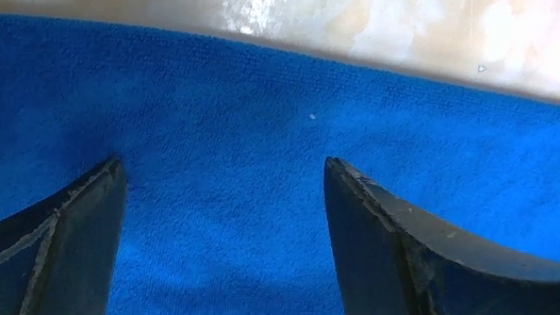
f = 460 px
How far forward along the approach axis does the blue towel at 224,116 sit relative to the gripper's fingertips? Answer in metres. ~0.018 m
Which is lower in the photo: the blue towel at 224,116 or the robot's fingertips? the robot's fingertips
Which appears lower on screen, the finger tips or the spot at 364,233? the spot at 364,233
